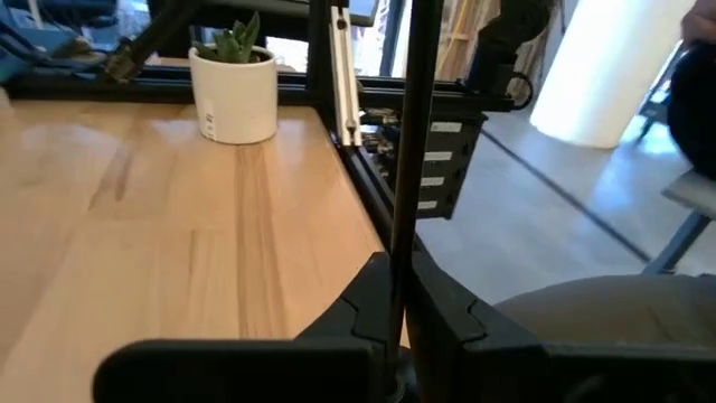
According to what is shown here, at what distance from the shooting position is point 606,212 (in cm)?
204.4

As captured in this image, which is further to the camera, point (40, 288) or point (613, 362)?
point (40, 288)

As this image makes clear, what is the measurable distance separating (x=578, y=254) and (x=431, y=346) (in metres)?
1.895

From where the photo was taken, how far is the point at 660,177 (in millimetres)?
2565

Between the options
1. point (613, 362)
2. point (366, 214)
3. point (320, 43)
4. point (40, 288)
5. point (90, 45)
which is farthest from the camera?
point (90, 45)

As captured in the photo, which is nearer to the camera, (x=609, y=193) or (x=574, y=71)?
(x=609, y=193)

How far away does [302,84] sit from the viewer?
1.545ft

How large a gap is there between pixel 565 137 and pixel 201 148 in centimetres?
316.3

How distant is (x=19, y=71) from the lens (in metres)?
0.351

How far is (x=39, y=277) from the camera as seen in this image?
0.628 ft

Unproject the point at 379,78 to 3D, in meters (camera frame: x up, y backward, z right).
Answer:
(0.181, -0.517, 0.026)

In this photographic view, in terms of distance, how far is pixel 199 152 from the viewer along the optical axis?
322mm

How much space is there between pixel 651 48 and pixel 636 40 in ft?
0.402

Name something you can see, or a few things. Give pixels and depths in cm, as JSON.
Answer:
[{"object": "stem", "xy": [413, 168], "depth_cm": 8.3}]

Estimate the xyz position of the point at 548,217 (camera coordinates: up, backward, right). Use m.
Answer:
(-0.066, -1.911, 0.993)

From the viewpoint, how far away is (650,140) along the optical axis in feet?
10.635

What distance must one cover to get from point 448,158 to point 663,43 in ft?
9.322

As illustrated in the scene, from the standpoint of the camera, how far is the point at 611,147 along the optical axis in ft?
9.511
